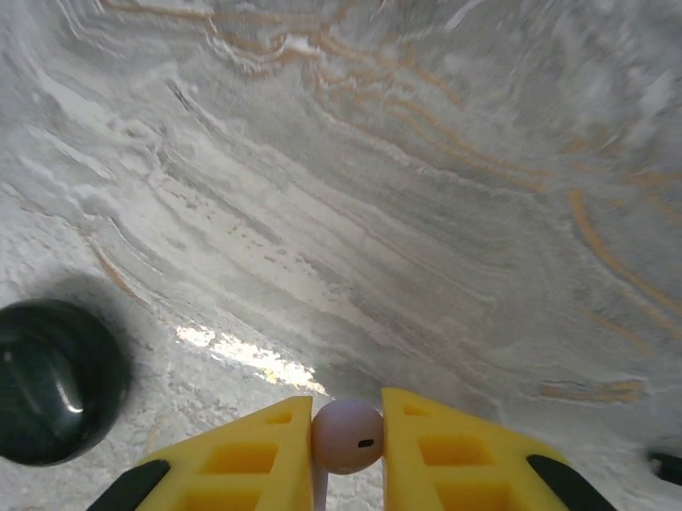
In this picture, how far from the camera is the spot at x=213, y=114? Roughly 0.115 m
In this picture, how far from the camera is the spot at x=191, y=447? Roughly 0.068 m
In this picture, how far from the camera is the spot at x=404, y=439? Roughly 0.069 m
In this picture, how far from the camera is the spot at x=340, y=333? Roughly 0.115 m
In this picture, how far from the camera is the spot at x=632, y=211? Roughly 0.097 m
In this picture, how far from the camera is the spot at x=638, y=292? Roughly 0.098 m
